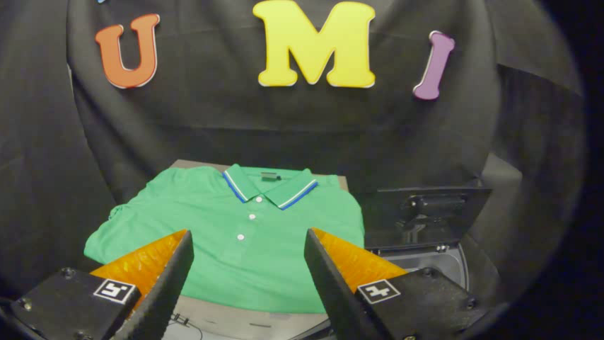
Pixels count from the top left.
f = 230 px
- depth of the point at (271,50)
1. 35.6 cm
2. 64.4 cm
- 2
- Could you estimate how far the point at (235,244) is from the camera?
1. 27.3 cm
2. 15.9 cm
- 1
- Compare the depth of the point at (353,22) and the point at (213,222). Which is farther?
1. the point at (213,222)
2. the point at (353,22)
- 2
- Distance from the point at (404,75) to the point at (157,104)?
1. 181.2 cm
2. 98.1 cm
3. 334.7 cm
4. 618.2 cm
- 2
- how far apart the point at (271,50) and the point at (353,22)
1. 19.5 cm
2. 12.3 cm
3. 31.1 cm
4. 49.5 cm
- 3
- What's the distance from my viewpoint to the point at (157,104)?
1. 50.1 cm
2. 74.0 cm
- 2
